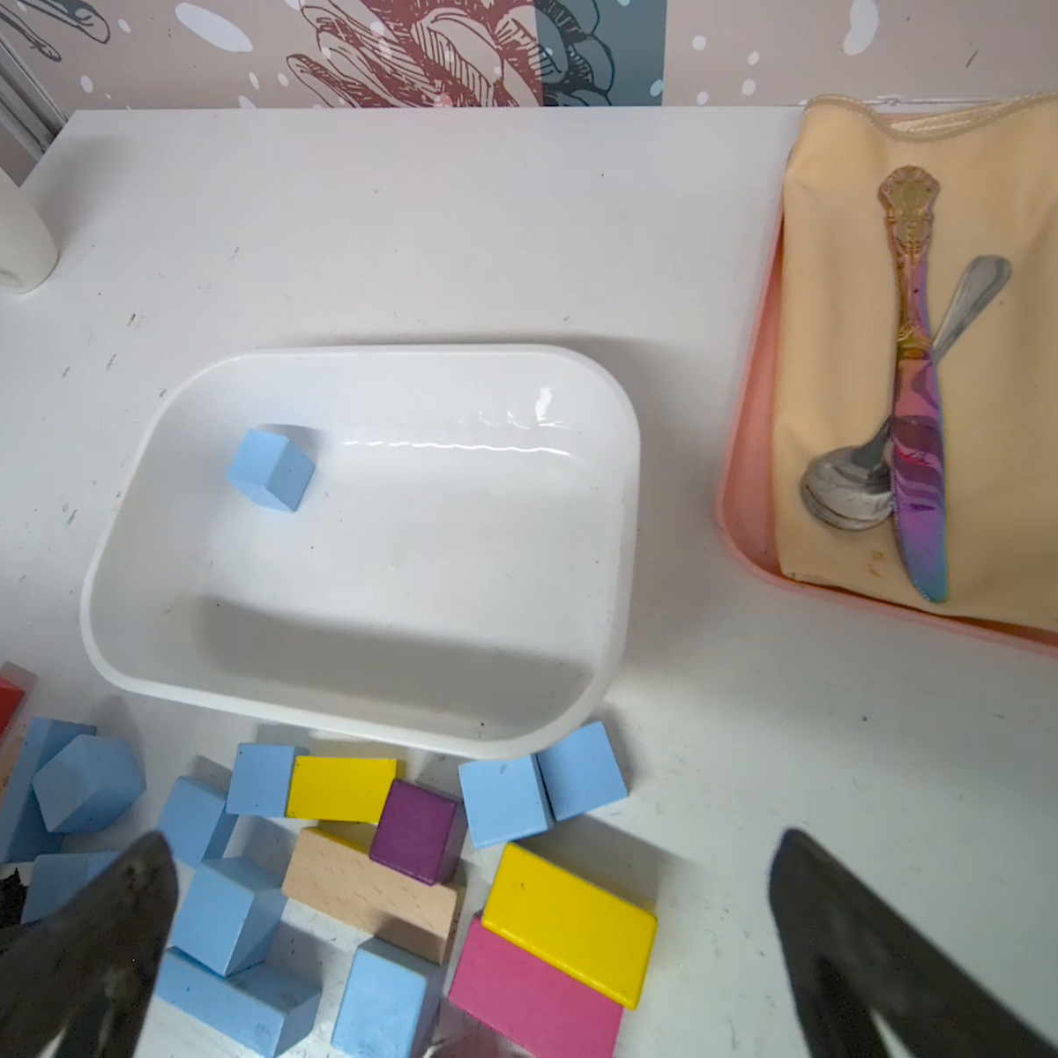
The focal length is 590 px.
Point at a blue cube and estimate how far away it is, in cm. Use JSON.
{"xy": [269, 472], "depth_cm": 31.7}
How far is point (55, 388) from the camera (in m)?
0.438
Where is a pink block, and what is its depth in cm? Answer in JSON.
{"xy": [510, 989], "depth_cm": 21.8}
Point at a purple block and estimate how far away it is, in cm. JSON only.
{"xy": [421, 824], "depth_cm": 23.4}
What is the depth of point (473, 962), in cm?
22.4
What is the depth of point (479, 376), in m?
0.285
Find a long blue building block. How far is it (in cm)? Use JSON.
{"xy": [22, 839], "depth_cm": 28.0}
